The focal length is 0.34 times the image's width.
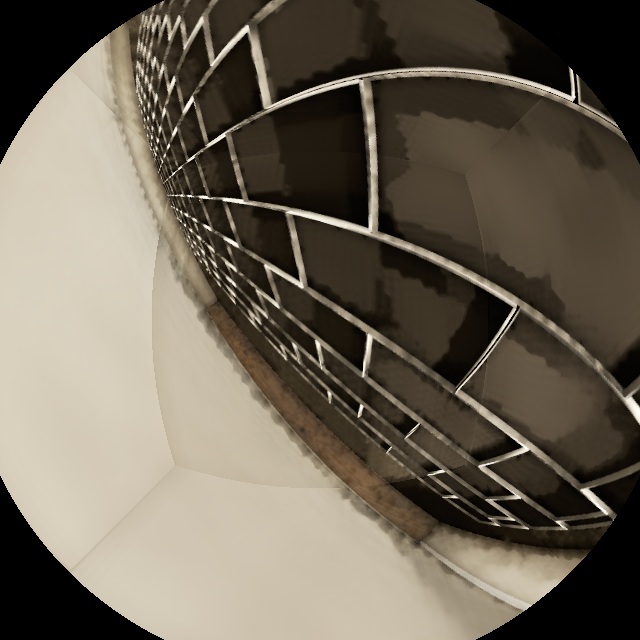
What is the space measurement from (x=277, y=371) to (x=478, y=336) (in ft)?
3.01

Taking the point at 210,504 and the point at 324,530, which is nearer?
the point at 210,504

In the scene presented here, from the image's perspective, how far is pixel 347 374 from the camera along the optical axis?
10.01 inches

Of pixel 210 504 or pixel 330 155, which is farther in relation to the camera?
pixel 330 155

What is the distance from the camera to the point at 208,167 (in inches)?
8.30

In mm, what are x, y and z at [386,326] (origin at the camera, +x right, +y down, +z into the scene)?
(45, 4, 141)

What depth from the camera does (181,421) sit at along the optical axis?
6.2 centimetres

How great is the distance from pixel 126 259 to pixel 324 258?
0.14 m

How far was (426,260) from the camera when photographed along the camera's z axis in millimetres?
87

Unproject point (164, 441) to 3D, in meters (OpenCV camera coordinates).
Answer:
(-0.044, 0.034, 0.043)

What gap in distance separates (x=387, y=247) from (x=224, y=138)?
7.65 inches

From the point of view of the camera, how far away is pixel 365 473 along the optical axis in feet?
2.25

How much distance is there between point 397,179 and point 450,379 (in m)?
0.12

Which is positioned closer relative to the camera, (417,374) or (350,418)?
(417,374)

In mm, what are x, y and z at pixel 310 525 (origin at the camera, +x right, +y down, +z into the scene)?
(-5, 109, 76)

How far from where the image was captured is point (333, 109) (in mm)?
65

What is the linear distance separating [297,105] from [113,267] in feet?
0.42

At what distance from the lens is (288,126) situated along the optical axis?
89 millimetres

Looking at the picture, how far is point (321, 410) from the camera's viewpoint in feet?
2.06

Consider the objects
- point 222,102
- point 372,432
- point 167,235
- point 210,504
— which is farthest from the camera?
point 167,235

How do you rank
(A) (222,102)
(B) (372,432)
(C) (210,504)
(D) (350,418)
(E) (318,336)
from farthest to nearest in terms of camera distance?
(D) (350,418), (B) (372,432), (E) (318,336), (A) (222,102), (C) (210,504)

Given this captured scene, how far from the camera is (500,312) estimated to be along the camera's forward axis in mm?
68

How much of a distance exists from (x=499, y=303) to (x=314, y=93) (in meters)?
0.13
